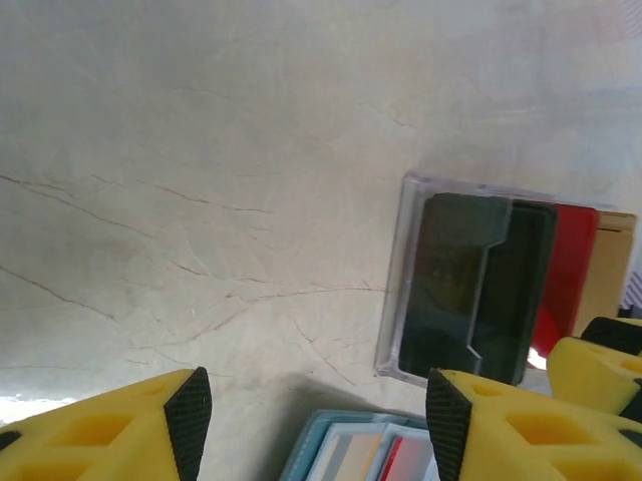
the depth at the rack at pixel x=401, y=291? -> 20.4 cm
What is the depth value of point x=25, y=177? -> 9.8 cm
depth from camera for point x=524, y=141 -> 27.1 cm
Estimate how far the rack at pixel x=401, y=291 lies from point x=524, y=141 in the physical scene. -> 15.4 cm
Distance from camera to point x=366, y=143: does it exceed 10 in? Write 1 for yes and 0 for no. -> 0
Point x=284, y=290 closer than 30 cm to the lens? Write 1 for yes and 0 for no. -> 1
